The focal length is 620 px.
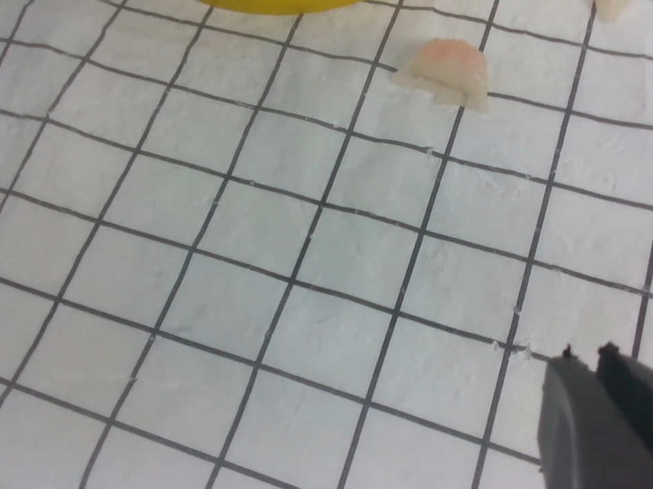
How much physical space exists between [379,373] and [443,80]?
5.76 inches

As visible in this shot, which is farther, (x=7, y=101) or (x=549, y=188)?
(x=7, y=101)

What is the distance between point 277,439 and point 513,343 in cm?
10.3

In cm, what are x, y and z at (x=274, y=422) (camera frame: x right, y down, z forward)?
(-2.1, 7.2, 24.8)

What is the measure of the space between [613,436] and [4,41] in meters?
0.365

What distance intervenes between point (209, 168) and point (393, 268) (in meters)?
0.102

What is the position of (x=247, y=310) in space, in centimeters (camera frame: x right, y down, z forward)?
(-3.4, 2.9, 26.8)

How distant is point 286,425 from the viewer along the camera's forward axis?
24.6 centimetres

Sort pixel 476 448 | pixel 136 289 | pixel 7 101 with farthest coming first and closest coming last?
pixel 7 101 > pixel 136 289 > pixel 476 448

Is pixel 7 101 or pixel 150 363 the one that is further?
pixel 7 101

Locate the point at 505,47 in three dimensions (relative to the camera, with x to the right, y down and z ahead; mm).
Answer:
(90, -100, 312)

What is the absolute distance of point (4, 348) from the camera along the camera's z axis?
0.894 feet

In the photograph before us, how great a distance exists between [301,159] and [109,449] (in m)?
0.152

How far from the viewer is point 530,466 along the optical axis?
231 millimetres

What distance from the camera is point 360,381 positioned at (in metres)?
0.251

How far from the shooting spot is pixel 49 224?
0.969 ft

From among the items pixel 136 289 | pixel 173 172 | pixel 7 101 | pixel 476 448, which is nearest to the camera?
pixel 476 448

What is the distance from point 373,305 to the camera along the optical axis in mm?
263

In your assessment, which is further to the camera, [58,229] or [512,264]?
[58,229]

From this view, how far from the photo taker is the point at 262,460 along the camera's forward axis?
0.242m

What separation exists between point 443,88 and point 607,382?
0.232 m

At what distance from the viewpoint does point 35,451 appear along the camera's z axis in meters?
0.253

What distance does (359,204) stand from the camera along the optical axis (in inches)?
11.18
